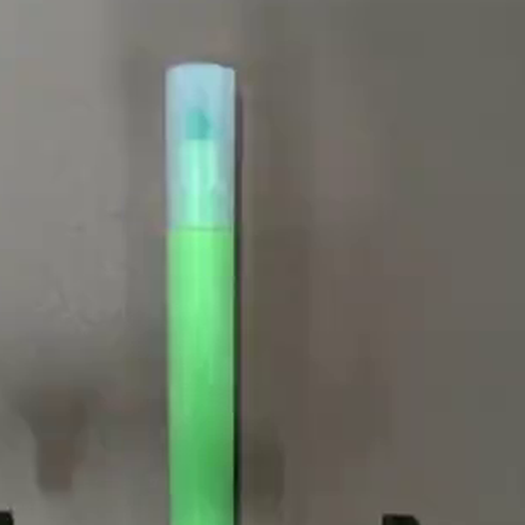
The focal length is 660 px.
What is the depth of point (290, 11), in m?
0.147
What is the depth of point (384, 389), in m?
0.161
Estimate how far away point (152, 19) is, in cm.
14.7
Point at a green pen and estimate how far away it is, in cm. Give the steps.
Location: (201, 357)
Edge pixels: (167, 345), (237, 345)
Apparent size = 237 − 167 = 70 px
Real size ≈ 1.6 cm
Depth = focal length × real size / apparent size = 660 × 1.6 / 70 = 15.1 cm
